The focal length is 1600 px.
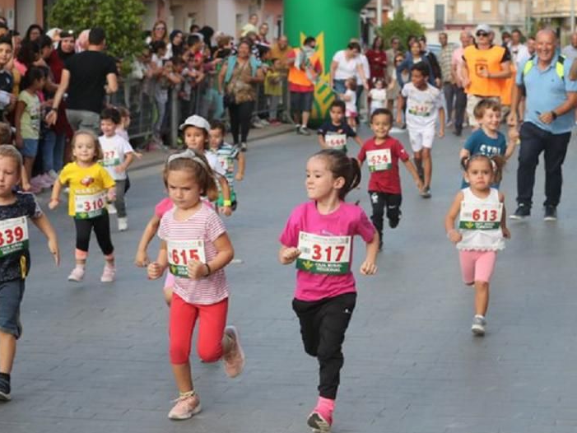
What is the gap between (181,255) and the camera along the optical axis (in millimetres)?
7957

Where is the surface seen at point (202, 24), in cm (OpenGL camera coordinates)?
(-211, 473, -3941)

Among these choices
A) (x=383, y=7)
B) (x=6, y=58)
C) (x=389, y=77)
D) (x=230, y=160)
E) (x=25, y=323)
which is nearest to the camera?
(x=25, y=323)

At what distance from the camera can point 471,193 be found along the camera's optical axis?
10.4 metres

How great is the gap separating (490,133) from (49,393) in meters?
6.15

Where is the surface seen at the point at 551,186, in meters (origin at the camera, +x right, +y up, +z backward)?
(2.55, 0.29, -15.43)

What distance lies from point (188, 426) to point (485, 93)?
606 inches

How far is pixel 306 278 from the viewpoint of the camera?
7784 millimetres

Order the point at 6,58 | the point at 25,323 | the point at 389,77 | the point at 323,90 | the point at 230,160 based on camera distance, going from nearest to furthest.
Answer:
the point at 25,323
the point at 230,160
the point at 6,58
the point at 323,90
the point at 389,77

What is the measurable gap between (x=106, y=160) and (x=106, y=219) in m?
2.54

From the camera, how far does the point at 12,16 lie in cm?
2773

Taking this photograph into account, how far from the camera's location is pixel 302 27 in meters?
29.8

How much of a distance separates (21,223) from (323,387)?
1957 millimetres

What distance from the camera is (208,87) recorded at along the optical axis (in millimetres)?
25414

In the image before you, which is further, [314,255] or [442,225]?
[442,225]

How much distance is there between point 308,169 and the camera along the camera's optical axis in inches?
309

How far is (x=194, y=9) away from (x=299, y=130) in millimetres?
10492

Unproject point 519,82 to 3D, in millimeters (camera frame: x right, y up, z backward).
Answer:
(2288, 1323, -15751)

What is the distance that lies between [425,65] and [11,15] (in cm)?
1165

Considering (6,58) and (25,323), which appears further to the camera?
(6,58)

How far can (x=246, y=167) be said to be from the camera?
70.2 feet

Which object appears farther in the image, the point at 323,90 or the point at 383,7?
the point at 383,7

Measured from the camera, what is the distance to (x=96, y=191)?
39.5 ft
